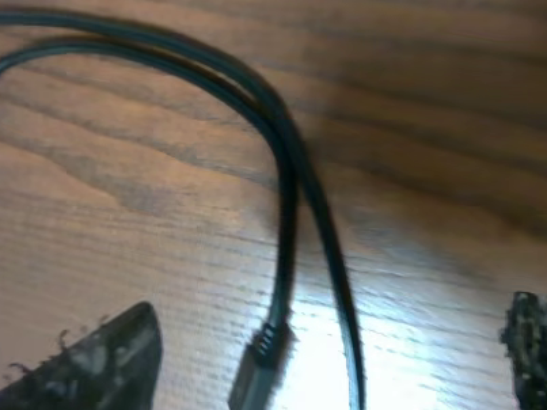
Input: Tell me the along-axis distance from the gripper's tips to the small connector seen at (255, 379).
Output: 29 mm
Input: Looking at this frame, should the TCP go left to align with the small connector seen at (255, 379)? (yes/no)
Output: yes
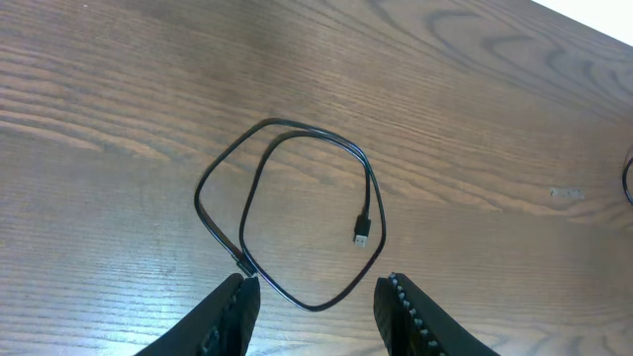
Input: Tell me the along-axis distance from the gripper's tips to the small connector seen at (363, 222).
Output: 251 mm
Input: Looking at this frame, should the TCP go left to align with the small connector seen at (363, 222)? (yes/no)
Output: no
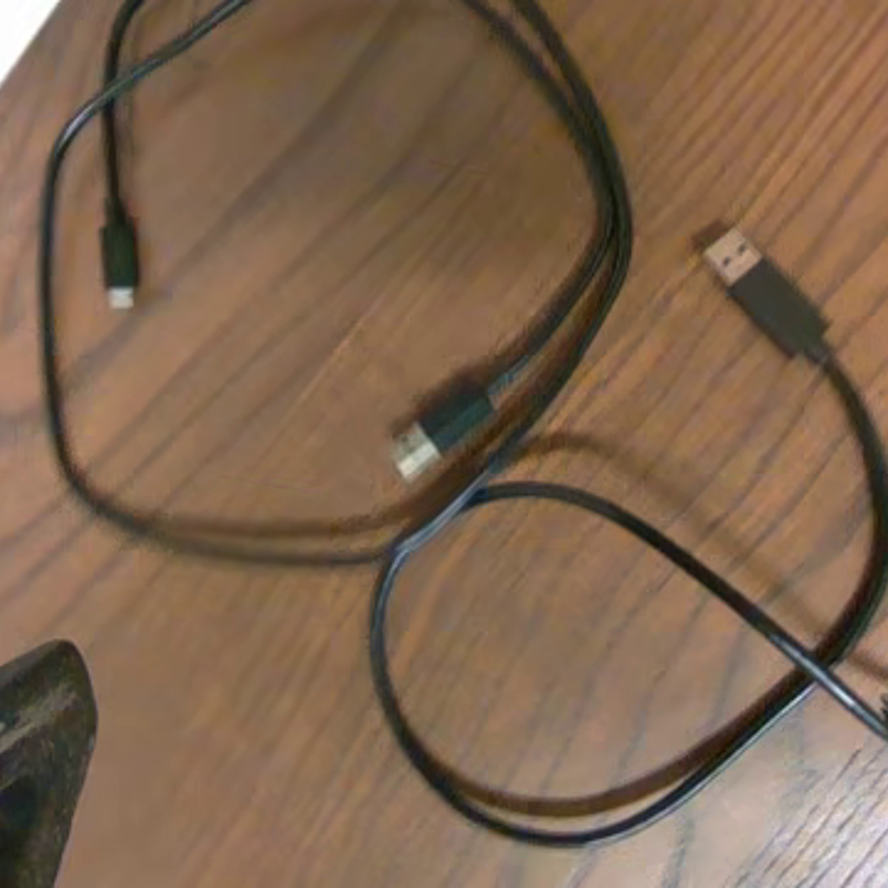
Input: Tell me the along-axis distance from the gripper's tips to the small connector seen at (452, 418).
Output: 158 mm
